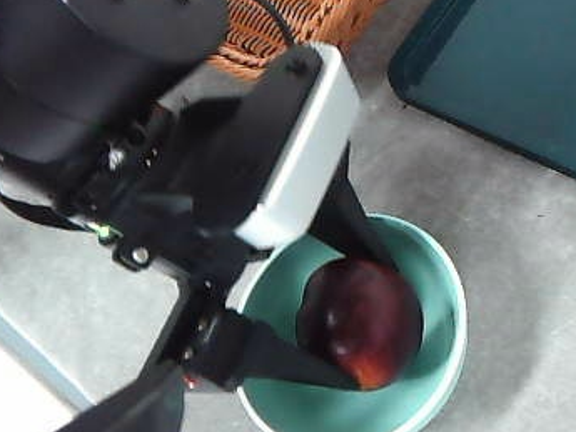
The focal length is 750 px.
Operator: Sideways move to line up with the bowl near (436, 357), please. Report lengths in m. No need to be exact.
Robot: 0.02 m to the right
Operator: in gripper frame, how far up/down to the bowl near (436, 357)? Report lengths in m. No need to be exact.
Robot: 0.13 m down
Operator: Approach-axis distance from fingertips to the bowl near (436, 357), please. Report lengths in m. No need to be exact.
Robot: 0.21 m
